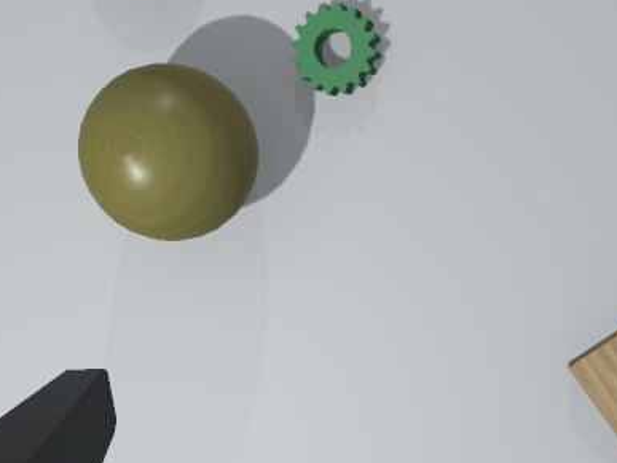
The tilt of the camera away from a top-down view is 19°.
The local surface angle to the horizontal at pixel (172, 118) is 36°.
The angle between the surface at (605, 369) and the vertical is 90°.
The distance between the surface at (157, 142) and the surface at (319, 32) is 82 millimeters.
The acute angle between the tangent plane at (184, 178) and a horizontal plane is 38°.
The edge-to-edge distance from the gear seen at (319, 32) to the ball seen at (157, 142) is 25 millimeters.
